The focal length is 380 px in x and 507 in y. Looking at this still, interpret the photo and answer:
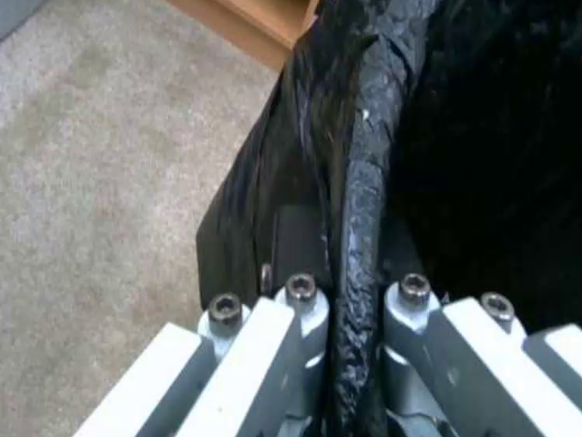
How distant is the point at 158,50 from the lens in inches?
26.50

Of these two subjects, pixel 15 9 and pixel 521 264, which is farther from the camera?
pixel 15 9

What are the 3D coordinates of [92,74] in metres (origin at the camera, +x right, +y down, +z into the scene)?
(-0.302, -0.165, 0.576)

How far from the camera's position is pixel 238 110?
685 mm

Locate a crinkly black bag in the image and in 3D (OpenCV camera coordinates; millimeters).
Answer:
[531,113], at (122, -40, 188)

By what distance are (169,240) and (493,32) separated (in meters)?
0.42

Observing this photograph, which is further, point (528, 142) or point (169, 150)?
point (169, 150)

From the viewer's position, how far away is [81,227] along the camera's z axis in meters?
0.45

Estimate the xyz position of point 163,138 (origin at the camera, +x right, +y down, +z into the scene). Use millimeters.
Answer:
(-191, -91, 574)

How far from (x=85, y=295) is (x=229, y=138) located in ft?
0.98

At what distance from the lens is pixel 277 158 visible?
0.13 m

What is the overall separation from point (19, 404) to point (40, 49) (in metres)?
0.40

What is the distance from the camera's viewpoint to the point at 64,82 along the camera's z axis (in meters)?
0.55

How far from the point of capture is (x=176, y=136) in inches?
23.15

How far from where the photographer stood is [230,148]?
0.63 metres

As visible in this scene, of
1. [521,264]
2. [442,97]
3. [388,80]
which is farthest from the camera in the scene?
[521,264]

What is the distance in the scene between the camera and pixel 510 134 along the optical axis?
196mm

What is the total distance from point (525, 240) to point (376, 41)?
17.5 centimetres
